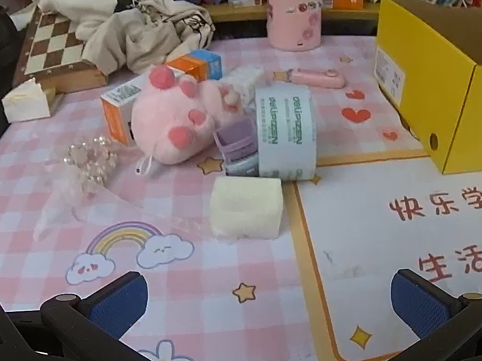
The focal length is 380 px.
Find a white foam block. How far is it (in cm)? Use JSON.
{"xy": [245, 207], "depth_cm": 27.9}
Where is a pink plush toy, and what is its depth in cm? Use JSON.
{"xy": [178, 114], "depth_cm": 31.8}
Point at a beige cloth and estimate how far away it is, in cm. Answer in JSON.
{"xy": [131, 23], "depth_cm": 47.6}
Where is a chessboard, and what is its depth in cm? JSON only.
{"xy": [50, 57], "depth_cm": 45.6}
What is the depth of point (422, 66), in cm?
35.0
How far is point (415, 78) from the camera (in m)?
0.370
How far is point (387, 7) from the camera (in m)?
0.406
